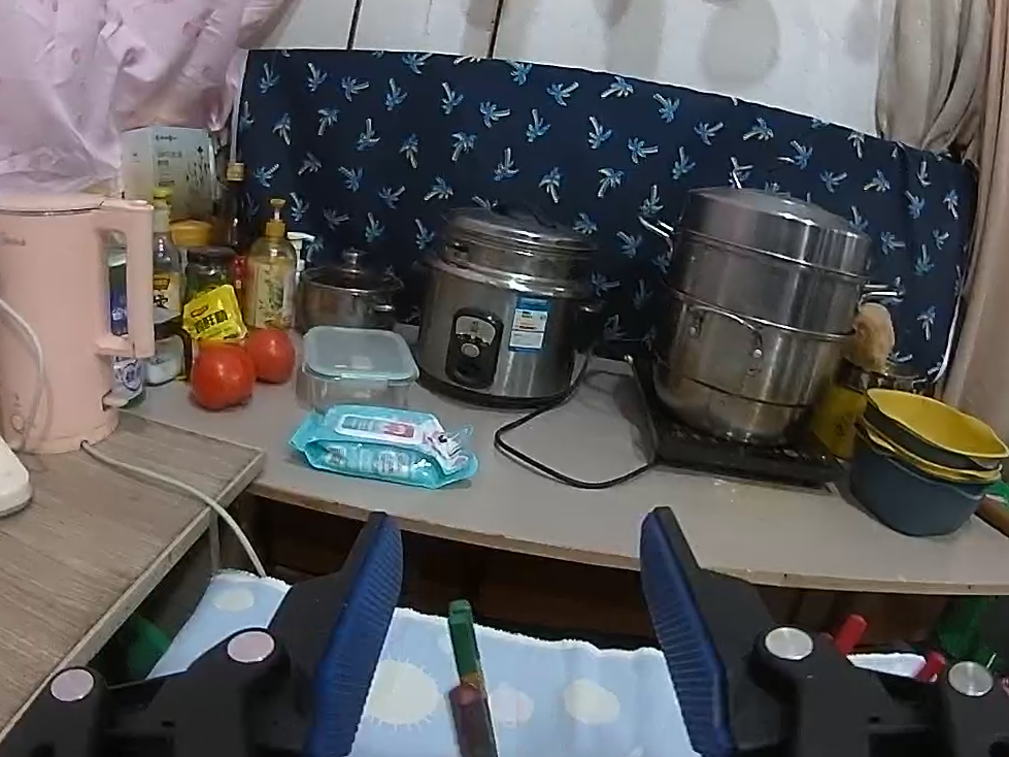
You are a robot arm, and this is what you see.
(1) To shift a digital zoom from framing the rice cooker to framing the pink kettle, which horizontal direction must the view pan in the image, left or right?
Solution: left
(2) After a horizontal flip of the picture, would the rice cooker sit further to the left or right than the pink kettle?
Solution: left
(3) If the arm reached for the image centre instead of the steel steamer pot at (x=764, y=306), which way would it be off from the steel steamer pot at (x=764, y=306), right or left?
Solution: left
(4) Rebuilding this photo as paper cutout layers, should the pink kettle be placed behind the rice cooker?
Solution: no
